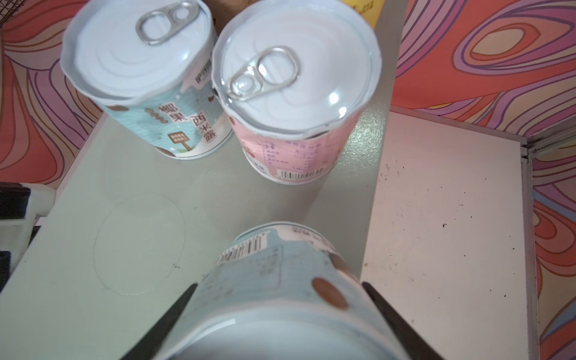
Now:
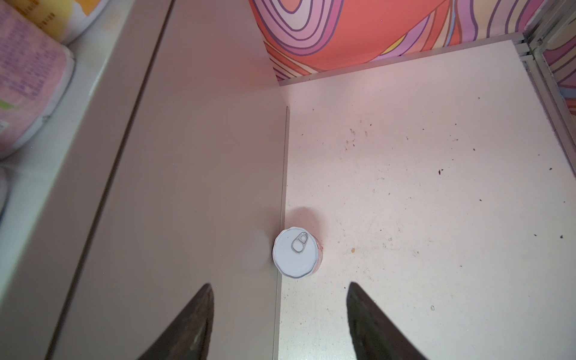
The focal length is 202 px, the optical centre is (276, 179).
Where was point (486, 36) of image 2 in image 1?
[503, 130]
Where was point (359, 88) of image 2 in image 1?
[402, 131]
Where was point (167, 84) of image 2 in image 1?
hidden
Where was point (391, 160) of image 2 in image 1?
[411, 202]
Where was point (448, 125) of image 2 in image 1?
[459, 191]
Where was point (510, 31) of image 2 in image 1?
[519, 134]
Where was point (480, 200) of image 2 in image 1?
[464, 255]
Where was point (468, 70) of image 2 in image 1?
[484, 153]
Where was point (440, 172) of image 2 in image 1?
[444, 225]
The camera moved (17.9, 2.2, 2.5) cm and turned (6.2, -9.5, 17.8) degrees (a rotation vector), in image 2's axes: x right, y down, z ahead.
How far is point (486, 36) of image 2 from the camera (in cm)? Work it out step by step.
Match in image 1: (503, 130)
Lens distortion: small, but non-square pixels can throw off triangulation
Depth ≈ 43.0 cm
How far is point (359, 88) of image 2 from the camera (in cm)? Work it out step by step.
Match in image 1: (402, 131)
Lens distortion: small, but non-square pixels can throw off triangulation
Depth ≈ 46.2 cm
